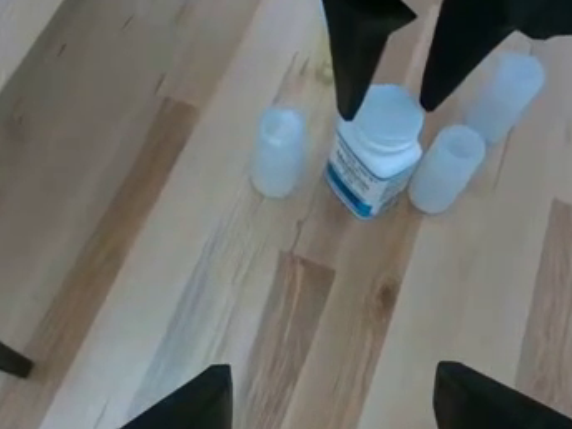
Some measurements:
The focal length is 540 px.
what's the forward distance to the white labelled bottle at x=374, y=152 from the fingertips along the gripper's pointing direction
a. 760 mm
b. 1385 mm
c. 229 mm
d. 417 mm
c
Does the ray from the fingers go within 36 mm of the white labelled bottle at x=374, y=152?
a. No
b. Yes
a
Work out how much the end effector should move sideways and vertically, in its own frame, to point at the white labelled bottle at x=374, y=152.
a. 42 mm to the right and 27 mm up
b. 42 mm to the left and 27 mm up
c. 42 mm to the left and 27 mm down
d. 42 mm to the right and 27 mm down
a
